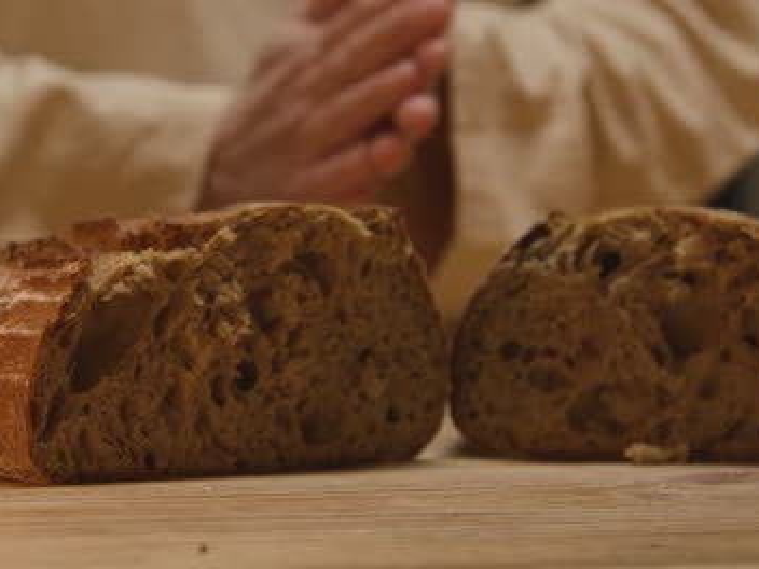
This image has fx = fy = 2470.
Report the longest visible dimension of the bread crumb at (656, 453). (in cm) 1.9 cm
Using depth, how far is the loaf of bread at (186, 352) from the bread crumb at (656, 453), in cm? 15.7 cm
I'd like the distance from the camera to the bread crumb at (656, 453). (in cm) 79.5 cm
Depth estimate for the loaf of bread at (186, 352), please. (in cm) 76.2 cm
